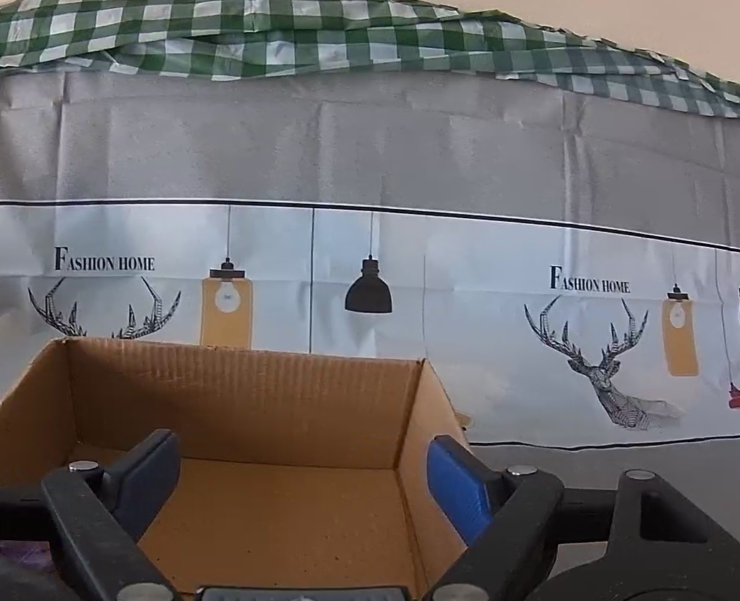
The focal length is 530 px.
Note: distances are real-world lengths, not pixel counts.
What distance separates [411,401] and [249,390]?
12.1cm

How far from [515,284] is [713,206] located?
38.8cm

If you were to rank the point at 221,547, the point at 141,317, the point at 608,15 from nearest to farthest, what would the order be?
the point at 221,547 < the point at 141,317 < the point at 608,15

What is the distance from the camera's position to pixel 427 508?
13.57 inches

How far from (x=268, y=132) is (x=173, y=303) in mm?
233

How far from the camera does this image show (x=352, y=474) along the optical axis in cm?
40.8

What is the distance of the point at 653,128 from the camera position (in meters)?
0.684

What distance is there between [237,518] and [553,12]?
32.05 inches

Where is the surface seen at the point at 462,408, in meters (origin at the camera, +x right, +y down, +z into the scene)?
(0.101, 0.114, 0.561)

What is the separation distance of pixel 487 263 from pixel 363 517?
1.257ft

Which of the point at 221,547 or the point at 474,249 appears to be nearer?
the point at 221,547

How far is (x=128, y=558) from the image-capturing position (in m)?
0.061

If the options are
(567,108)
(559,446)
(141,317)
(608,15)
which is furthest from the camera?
(608,15)

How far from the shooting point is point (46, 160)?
21.69 inches

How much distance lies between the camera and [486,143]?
25.41 inches

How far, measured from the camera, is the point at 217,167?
59.3 cm

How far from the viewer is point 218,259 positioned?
23.85 inches

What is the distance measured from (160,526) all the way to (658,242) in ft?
2.324

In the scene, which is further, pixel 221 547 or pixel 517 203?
pixel 517 203

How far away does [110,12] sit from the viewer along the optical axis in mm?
536

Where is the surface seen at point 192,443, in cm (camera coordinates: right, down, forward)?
(-13.7, 11.2, 39.1)

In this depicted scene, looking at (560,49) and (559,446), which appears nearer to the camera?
(559,446)

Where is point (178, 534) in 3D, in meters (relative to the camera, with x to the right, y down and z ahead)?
(-0.128, 0.160, 0.324)
